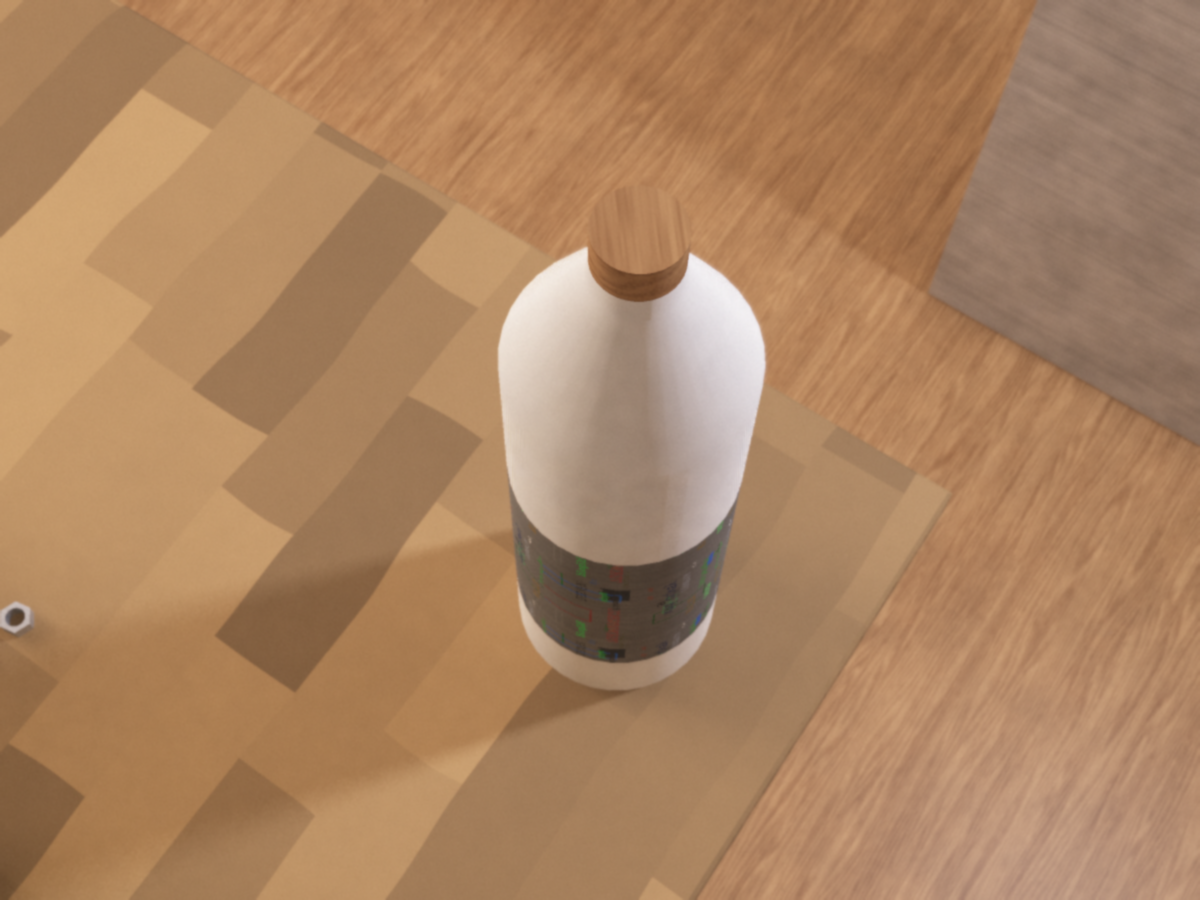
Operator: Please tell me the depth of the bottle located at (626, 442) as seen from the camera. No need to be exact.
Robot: about 533 mm
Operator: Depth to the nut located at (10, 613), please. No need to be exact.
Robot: about 760 mm
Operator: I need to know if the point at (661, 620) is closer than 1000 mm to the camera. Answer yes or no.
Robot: yes
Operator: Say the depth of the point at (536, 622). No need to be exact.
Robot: about 722 mm
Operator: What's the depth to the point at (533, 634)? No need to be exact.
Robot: about 745 mm
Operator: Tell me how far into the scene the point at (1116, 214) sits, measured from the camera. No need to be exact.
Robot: about 1620 mm
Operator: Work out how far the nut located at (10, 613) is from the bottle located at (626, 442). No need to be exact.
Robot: about 363 mm
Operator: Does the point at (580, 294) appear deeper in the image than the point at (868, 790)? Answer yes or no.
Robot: no
